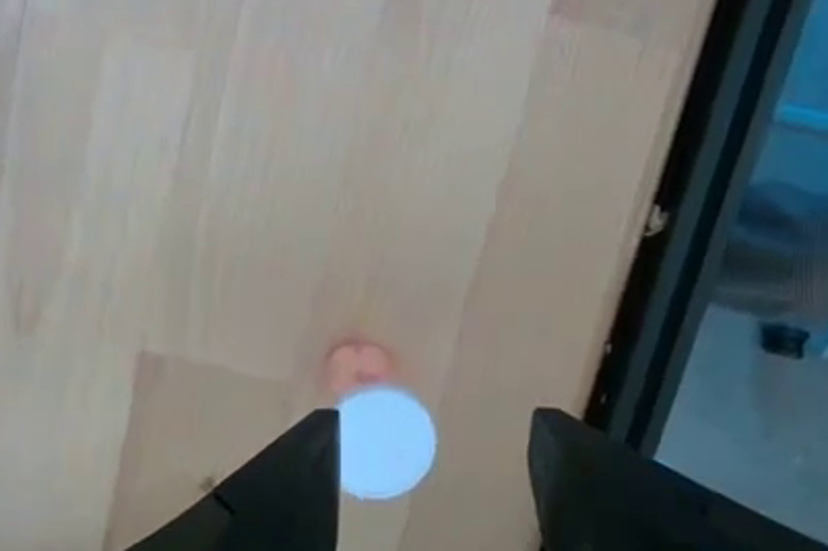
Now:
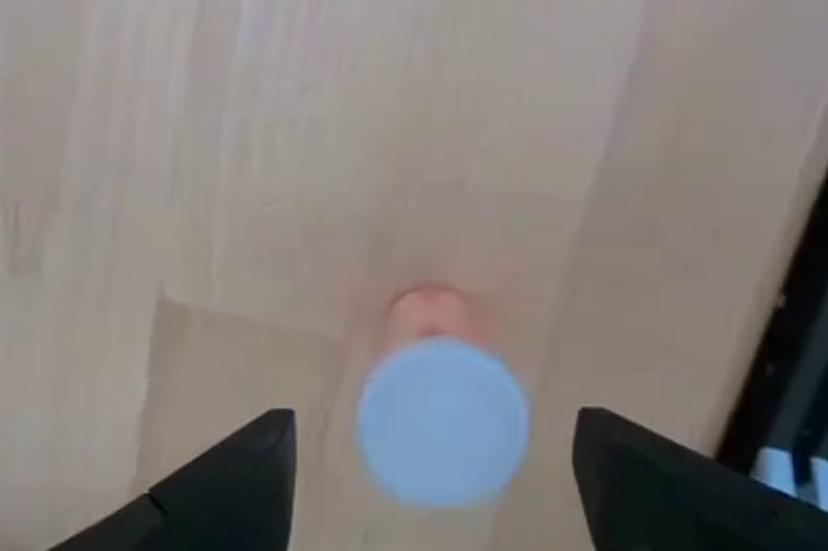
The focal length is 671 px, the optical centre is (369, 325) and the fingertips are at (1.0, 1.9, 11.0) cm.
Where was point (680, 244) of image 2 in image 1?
[536, 309]
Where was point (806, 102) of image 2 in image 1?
[619, 202]
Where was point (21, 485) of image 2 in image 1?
[10, 509]
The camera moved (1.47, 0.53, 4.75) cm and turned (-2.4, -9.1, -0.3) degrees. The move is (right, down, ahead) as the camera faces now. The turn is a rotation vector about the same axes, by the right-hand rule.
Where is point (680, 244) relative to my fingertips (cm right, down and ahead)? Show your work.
Match in image 1: (536, 309)
Lens distortion: small
Without the rotation = (536, 309) rotated by (2.4, 9.1, 0.3) degrees = (656, 280)
Shift in y = 280 - 244 = 36 px
Pixels from centre = 280 - 325 = -45 px
Depth = (focal length × move down - pixels from centre × move ahead) / shift = (671 × 0.53 - (-45) × 4.75) / 36 = (355.63 - (-213.75)) / 36 = 569.38 / 36 = 15.8 cm
Right of the camera = (x - centre x) × depth / focal length = (680 - 369) × 15.8 / 671 = 7.3 cm
Down from the camera = (y - centre y) × depth / focal length = (244 - 325) × 15.8 / 671 = -1.9 cm
From the fingertips = (right, down, depth) - fingertips = (7.3, -1.9, 15.8) - (1.0, 1.9, 11.0) = (6.3, -3.8, 4.8) cm
If I closed now, would that point be between the fingertips? no
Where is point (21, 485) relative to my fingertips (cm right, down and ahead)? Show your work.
Match in image 1: (10, 509)
Lens distortion: small
Without the rotation = (10, 509) rotated by (2.4, 9.1, 0.3) degrees = (139, 466)
Shift in x = 139 - 21 = 118 px
Pixels from centre = 139 - 369 = -230 px
Depth = (focal length × move right - pixels from centre × move ahead) / shift = (671 × 1.47 - (-230) × 4.75) / 118 = (986.37 - (-1092.5)) / 118 = 2078.87 / 118 = 17.6 cm
Right of the camera = (x - centre x) × depth / focal length = (21 - 369) × 17.6 / 671 = -9.1 cm
Down from the camera = (y - centre y) × depth / focal length = (485 - 325) × 17.6 / 671 = 4.2 cm
From the fingertips = (right, down, depth) - fingertips = (-9.1, 4.2, 17.6) - (1.0, 1.9, 11.0) = (-10.1, 2.3, 6.6) cm
If I closed now, would that point be between the fingertips? no
